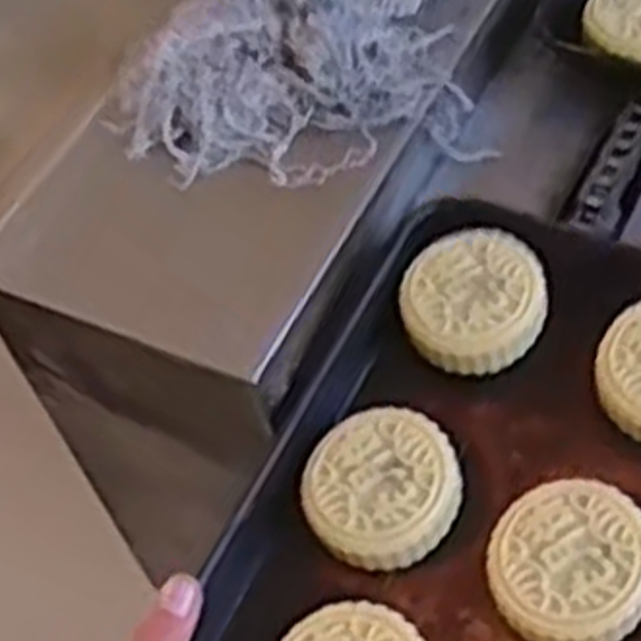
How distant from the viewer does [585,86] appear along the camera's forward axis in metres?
0.74

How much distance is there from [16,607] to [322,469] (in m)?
1.16

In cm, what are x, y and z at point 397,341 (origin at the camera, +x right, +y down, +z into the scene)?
(3.9, 1.1, 64.1)

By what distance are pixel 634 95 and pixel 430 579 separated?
1.016 feet

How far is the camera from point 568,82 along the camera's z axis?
0.75m

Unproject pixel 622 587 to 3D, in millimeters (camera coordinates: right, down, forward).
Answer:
(127, 112, 536)

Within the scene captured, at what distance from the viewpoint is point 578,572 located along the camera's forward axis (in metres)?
0.54

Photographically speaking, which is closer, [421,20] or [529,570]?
[529,570]

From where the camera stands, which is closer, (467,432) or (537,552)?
(537,552)

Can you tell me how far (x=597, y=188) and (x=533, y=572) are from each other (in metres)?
0.22

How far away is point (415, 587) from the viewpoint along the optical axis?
579 millimetres

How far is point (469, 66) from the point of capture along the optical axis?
732 mm

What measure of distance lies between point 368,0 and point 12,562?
113.8cm

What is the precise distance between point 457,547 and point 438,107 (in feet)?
0.82

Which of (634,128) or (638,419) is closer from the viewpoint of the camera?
(638,419)

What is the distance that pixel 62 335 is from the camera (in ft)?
2.26

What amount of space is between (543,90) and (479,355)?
0.23 metres

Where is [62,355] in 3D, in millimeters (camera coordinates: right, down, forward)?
(-137, 18, 698)

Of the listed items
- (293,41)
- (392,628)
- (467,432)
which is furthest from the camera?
(293,41)

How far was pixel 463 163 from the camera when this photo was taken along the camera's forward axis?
0.72 meters

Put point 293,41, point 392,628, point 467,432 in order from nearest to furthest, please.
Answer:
point 392,628 < point 467,432 < point 293,41

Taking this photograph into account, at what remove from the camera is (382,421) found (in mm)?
604

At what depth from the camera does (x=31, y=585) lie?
1657mm
